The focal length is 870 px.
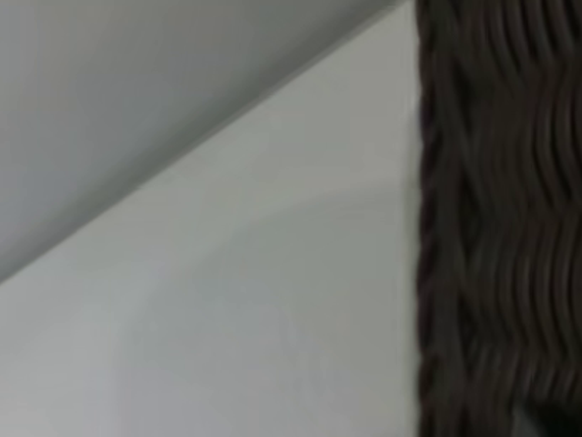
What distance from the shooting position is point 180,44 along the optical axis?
39.6 cm

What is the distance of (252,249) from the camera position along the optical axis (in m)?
0.346

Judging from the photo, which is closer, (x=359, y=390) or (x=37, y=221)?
(x=359, y=390)

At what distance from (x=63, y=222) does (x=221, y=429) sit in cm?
14.9

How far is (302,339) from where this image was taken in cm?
32.5

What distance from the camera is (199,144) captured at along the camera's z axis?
1.293 ft

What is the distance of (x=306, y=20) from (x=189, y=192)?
10.5 cm

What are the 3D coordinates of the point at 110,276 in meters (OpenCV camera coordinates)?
(-0.076, 0.025, 0.364)

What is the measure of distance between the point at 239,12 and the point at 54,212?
0.421ft

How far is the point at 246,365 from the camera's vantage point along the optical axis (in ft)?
1.075

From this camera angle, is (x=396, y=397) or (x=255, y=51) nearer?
(x=396, y=397)

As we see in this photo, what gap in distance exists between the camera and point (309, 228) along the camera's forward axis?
34.2 centimetres

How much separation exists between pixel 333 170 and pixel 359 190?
1.5cm

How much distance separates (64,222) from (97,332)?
0.271ft

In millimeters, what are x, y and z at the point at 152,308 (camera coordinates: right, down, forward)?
(-56, 36, 350)

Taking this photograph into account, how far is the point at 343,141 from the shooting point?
1.163 ft

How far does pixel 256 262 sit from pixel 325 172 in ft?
0.149

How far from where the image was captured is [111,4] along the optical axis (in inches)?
14.36

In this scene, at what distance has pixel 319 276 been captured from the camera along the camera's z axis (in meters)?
0.333

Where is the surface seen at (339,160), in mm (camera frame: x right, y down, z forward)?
(19, -23, 351)
